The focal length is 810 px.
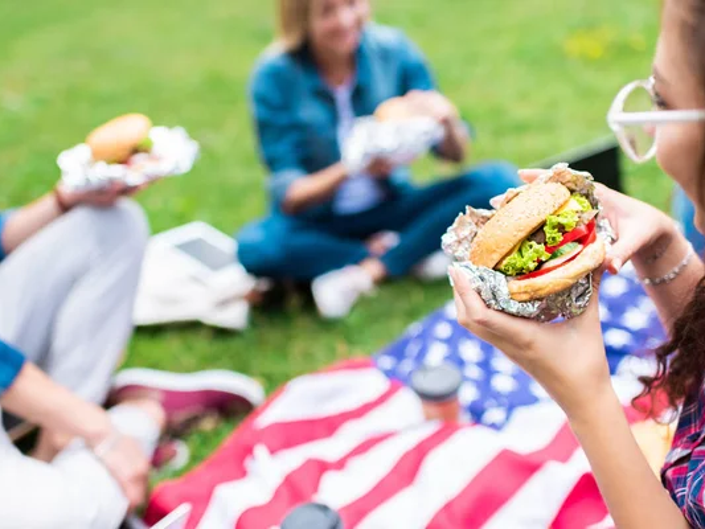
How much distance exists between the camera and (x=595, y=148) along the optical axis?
280 cm

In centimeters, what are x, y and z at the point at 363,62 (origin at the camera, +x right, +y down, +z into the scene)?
(4, -81, 323)

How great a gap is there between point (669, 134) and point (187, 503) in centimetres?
136

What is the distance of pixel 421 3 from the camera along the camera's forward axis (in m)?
6.94

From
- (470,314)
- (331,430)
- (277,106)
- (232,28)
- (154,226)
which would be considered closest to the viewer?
(470,314)

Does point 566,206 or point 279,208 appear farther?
point 279,208

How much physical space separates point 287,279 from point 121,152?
1.05 meters

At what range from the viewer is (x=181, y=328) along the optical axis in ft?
10.3

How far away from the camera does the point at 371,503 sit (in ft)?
6.03

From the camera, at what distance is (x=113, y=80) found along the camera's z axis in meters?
5.97

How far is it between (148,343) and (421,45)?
145 inches

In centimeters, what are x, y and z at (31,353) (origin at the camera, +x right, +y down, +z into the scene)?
(-92, 26, 231)

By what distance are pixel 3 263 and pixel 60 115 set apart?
3.44 metres

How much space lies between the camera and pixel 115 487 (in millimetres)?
2009

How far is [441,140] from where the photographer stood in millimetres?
3171

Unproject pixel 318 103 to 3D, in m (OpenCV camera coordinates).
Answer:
(-0.14, -0.64, 3.21)

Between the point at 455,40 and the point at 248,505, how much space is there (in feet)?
15.7

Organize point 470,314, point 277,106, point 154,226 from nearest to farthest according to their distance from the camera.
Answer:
point 470,314 → point 277,106 → point 154,226

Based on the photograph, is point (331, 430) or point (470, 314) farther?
point (331, 430)

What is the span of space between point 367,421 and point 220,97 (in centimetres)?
376

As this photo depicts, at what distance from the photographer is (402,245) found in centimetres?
325

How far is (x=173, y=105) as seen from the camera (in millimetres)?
5456
